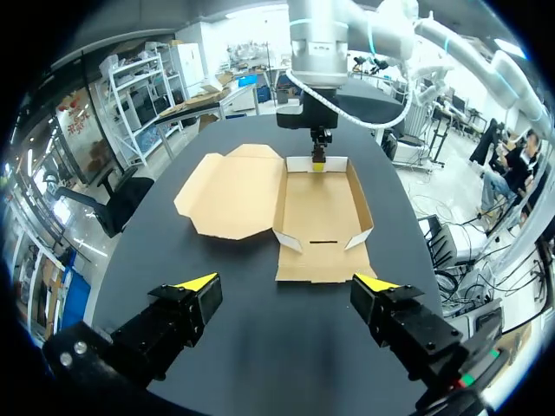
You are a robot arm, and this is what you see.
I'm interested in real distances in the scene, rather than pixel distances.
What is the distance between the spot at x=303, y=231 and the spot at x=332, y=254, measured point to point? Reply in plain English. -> Roughly 64 mm in a straight line.
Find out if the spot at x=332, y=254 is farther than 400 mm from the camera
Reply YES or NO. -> NO.
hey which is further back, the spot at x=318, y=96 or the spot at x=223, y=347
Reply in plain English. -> The spot at x=318, y=96 sits farther back.
